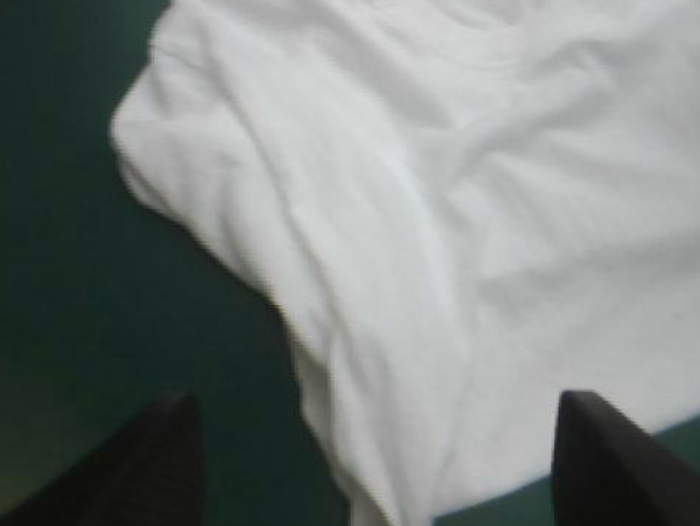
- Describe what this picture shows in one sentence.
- A wrinkled white garment that looks like a T-shirt lies on a dark green surface, with two dark gripper fingers at the bottom edge of the view.
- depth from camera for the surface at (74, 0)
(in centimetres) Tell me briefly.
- Estimated at 35.1 centimeters.
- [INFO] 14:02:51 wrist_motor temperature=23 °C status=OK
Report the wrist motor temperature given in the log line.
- 23 °C
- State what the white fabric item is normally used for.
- Wearing as clothing
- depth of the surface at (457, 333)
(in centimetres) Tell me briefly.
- The camera is 34.3 centimeters from the surface at (457, 333).
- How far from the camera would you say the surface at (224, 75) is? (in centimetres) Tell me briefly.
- 33.8 centimeters, roughly.
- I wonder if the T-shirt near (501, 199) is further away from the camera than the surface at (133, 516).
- yes
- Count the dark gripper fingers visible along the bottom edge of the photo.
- Two
